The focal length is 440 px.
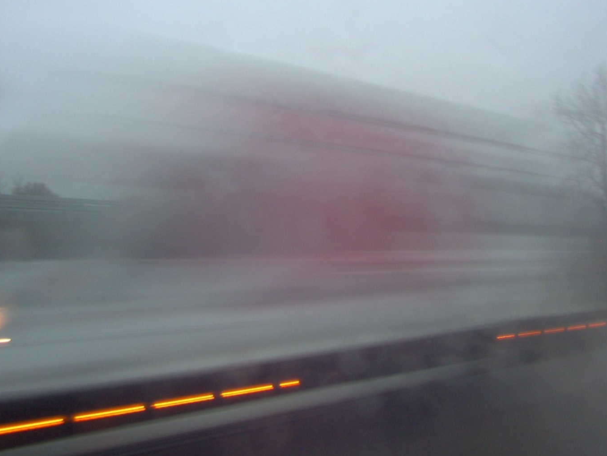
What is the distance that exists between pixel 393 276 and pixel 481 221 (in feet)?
3.49

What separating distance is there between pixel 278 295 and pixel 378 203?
3.40 ft

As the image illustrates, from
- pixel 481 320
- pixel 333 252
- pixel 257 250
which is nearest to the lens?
pixel 257 250

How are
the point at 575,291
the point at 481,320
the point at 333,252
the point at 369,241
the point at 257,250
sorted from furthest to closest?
1. the point at 575,291
2. the point at 481,320
3. the point at 333,252
4. the point at 369,241
5. the point at 257,250

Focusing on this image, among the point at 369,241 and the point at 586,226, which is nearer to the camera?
the point at 369,241

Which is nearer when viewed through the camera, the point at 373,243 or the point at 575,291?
the point at 373,243

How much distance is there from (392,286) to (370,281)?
0.68ft

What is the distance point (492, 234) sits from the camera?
3787 mm

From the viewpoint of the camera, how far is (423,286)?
340cm

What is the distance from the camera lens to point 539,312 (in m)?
4.11

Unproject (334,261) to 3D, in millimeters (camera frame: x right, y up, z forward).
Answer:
(225, -231, 3115)

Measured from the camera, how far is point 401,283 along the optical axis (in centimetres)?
330

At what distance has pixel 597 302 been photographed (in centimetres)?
466

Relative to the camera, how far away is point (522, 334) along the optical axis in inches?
158

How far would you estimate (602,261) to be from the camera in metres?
4.63

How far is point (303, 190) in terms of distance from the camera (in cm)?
303

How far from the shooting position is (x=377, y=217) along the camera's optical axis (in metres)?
3.28

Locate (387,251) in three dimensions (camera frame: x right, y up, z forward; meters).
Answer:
(0.64, -0.17, 3.29)

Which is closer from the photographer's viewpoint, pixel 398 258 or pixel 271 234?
pixel 271 234

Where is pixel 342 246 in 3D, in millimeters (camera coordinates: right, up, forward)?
(305, -133, 3341)

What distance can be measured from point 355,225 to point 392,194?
37 cm

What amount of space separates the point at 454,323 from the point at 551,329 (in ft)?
4.21

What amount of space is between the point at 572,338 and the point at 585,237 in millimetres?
1018
